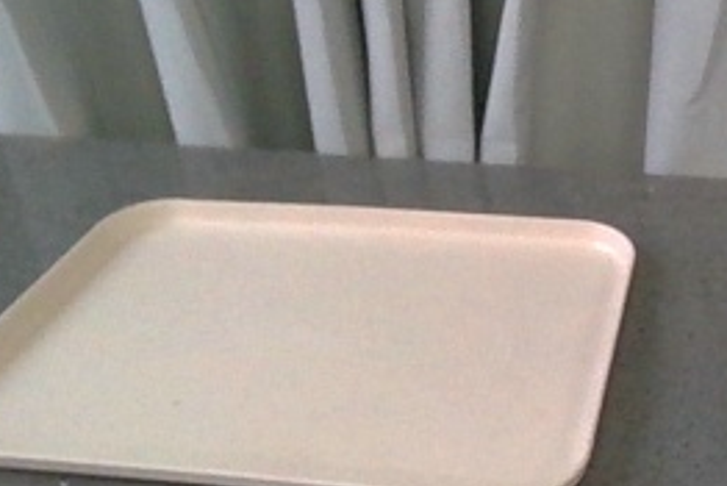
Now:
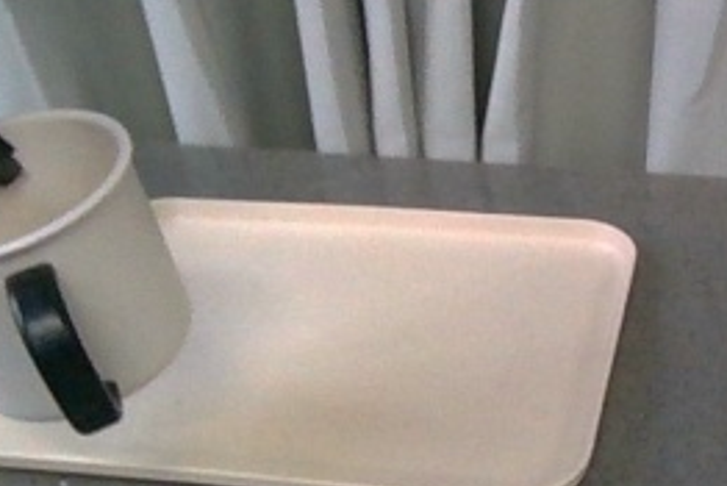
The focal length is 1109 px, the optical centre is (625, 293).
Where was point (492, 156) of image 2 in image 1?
[490, 158]
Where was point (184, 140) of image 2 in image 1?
[182, 141]
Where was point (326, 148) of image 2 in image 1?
[324, 149]
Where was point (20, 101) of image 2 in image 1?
[19, 102]
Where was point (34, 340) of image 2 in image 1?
moved
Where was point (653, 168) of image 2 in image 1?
[651, 169]
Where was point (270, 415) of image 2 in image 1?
[269, 415]
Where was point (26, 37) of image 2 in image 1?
[25, 39]
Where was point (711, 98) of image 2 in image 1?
[709, 100]
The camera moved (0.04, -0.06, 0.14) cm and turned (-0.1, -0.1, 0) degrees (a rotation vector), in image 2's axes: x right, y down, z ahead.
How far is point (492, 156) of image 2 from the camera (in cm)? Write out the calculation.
Same point in image 1: (490, 158)
Lens distortion: small
Without the rotation = (490, 158) rotated by (0.1, 0.1, 0) degrees = (492, 156)
Parallax in x = 492 - 492 = 0 px, too small to triangulate
Estimated depth ~ 72.4 cm
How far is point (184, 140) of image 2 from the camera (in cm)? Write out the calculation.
Same point in image 1: (182, 141)
Lens distortion: small
Without the rotation = (182, 141) rotated by (0.1, 0.1, 0) degrees = (184, 139)
Parallax in y = 139 - 140 = -1 px, too small to triangulate
Estimated depth ~ 76.2 cm
